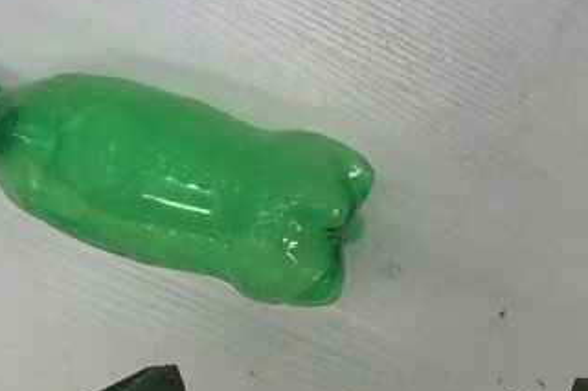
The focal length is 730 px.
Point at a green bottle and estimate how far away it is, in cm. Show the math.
Location: (136, 169)
Opposite edges: (107, 249), (154, 88)
Size in pixels = √((154 − 107)² + (249 − 88)²) = 168 px
True size ≈ 5.5 cm
Distance = focal length × true size / size in pixels = 730 × 5.5 / 168 = 23.9 cm
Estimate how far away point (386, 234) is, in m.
0.300
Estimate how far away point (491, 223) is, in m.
0.303
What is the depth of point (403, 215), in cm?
29.8
